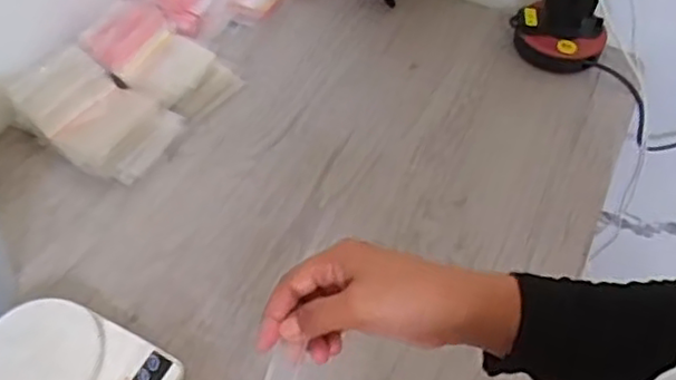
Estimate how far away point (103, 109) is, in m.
0.81
